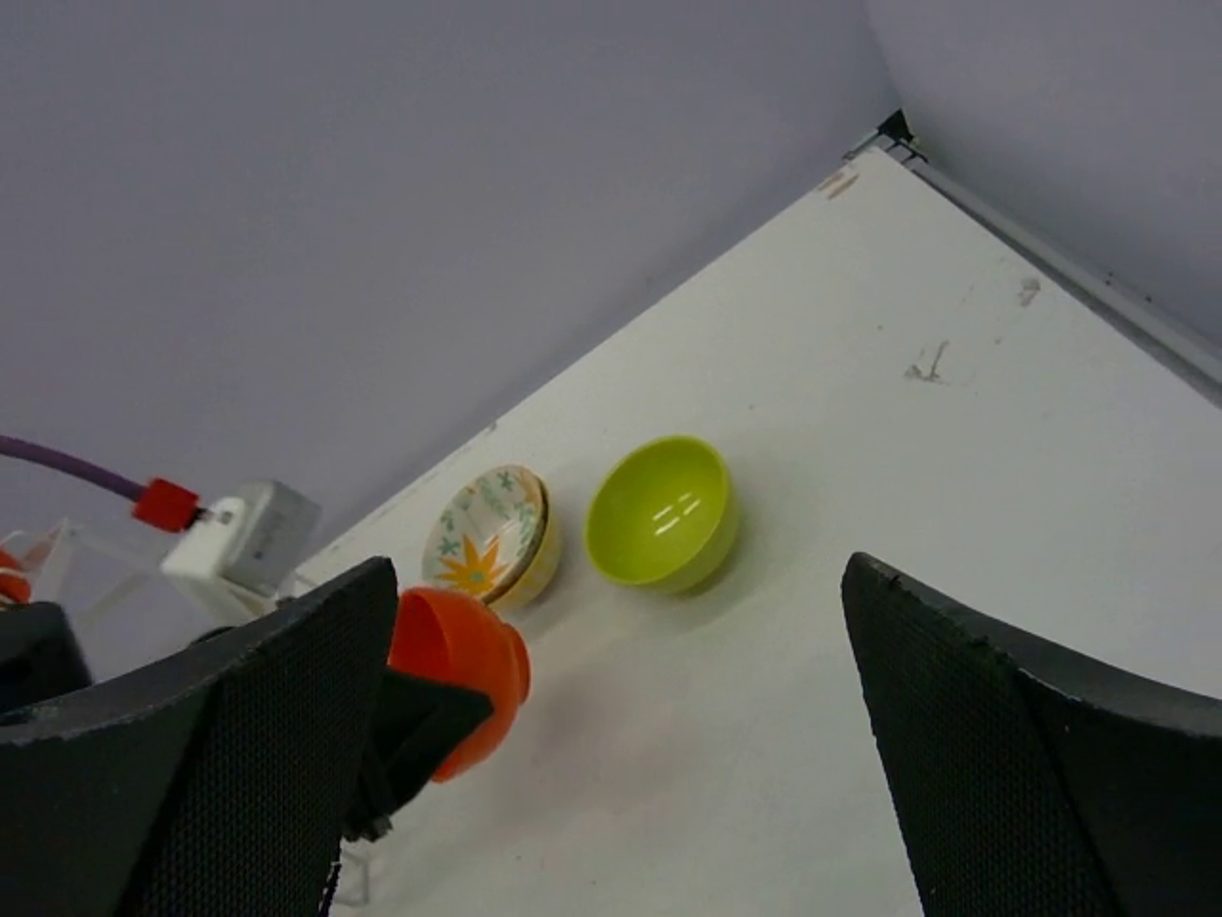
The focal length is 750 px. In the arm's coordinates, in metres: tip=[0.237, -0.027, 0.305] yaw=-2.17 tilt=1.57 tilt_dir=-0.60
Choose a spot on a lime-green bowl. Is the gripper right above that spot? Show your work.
Lime-green bowl: at (663, 511)
Where the gripper would land: (992, 854)
Gap right in the image ~ -0.146 m
Gap up in the image ~ 0.236 m
Image right, in the arm's axes = (cos(yaw), sin(yaw)) = (cos(-2.17), sin(-2.17)) = (-0.564, -0.826)
Image up, in the arm's axes = (-sin(yaw), cos(yaw)) = (0.826, -0.564)
Move = gap right * image right + gap up * image up = -0.146 * (-0.564, -0.826) + 0.236 * (0.826, -0.564) = (0.277, -0.013) m
Goal = tip + move = (0.237, -0.027) + (0.277, -0.013) = (0.514, -0.040) m
Length of the move = sqrt(0.277**2 + (-0.013)**2) = 0.277 m
Lined up (within 0.02 m)? 0.277 >= 0.02, so no
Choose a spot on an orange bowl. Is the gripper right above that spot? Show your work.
Orange bowl: at (451, 640)
Where the gripper would land: (992, 854)
Gap right in the image ~ -0.209 m
Gap up in the image ~ 0.103 m
Image right, in the arm's axes = (cos(yaw), sin(yaw)) = (cos(-2.17), sin(-2.17)) = (-0.564, -0.826)
Image up, in the arm's axes = (-sin(yaw), cos(yaw)) = (0.826, -0.564)
Move = gap right * image right + gap up * image up = -0.209 * (-0.564, -0.826) + 0.103 * (0.826, -0.564) = (0.203, 0.115) m
Goal = tip + move = (0.237, -0.027) + (0.203, 0.115) = (0.440, 0.088) m
Length of the move = sqrt(0.203**2 + 0.115**2) = 0.233 m
Lined up (within 0.02 m)? 0.233 >= 0.02, so no
